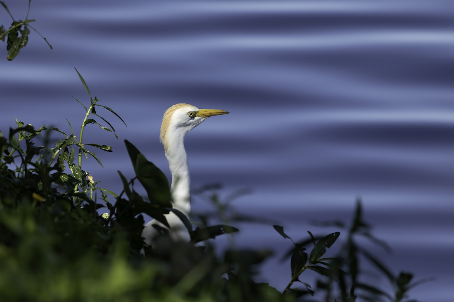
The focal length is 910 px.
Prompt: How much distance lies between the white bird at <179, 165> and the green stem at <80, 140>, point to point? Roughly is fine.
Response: 0.5 meters

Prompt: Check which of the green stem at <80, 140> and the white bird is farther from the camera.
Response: the white bird

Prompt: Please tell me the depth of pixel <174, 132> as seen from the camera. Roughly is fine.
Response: 1.8 meters

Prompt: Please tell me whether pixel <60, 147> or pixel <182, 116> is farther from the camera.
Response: pixel <182, 116>

